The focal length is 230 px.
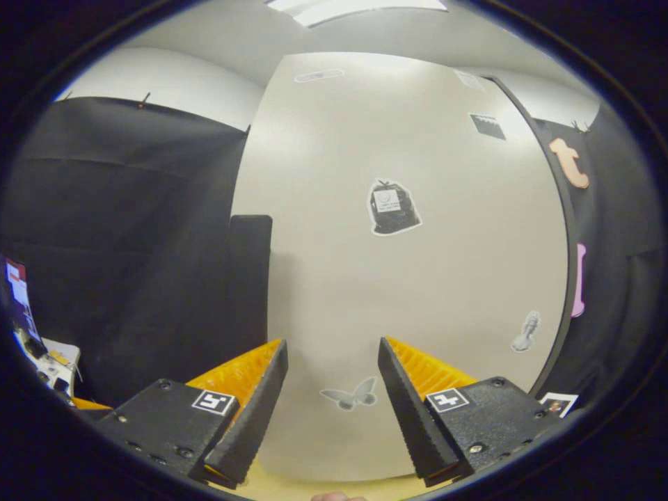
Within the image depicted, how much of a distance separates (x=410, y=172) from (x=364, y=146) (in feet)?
0.176

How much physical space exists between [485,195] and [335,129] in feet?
0.543

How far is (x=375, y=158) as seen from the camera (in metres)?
0.189

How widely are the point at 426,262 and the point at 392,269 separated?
0.092 feet

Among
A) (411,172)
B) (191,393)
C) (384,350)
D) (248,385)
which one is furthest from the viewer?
(411,172)

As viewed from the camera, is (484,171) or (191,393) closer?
(191,393)

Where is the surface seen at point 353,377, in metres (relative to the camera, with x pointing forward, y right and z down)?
(0.155, 0.017, 0.117)

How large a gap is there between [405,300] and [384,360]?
0.056m

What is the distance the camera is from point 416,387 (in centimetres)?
8.0

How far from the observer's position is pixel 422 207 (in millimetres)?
173

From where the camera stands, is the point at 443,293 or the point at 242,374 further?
the point at 443,293

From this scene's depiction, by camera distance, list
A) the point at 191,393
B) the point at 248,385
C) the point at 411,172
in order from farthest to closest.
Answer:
the point at 411,172 → the point at 248,385 → the point at 191,393

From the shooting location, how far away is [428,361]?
103 millimetres

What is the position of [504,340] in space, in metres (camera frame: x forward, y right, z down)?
(0.137, 0.149, 0.087)

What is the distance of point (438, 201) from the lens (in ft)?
0.562

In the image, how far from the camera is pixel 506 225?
6.11 inches

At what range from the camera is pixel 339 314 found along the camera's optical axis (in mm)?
168

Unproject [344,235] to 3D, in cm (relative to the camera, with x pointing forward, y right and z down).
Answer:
(18.0, 0.8, -1.4)

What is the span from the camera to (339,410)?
5.90 inches

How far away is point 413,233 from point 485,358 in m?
0.141

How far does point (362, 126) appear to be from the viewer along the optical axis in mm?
198

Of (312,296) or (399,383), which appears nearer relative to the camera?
(399,383)

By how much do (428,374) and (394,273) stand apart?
93mm
